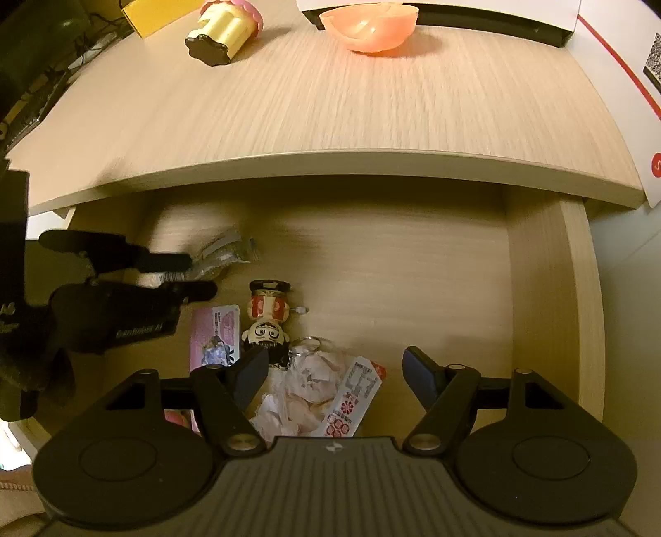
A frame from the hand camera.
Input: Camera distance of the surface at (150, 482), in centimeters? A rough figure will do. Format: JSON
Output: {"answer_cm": 4}
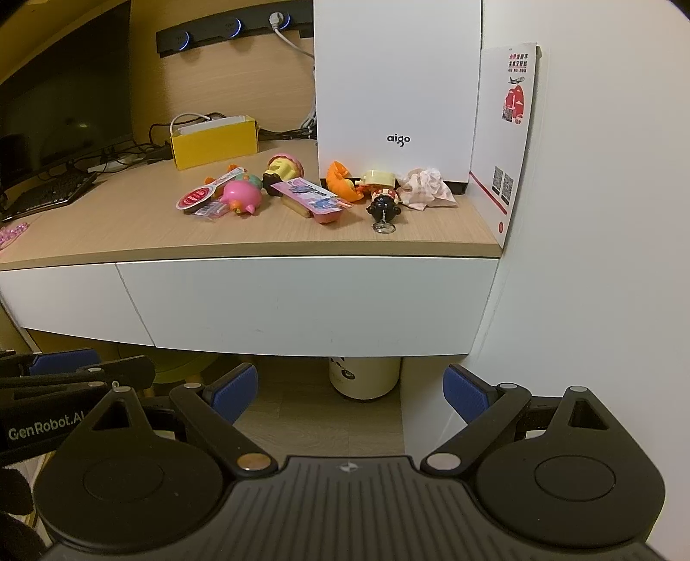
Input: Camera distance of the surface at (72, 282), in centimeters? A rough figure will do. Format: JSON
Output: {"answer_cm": 36}
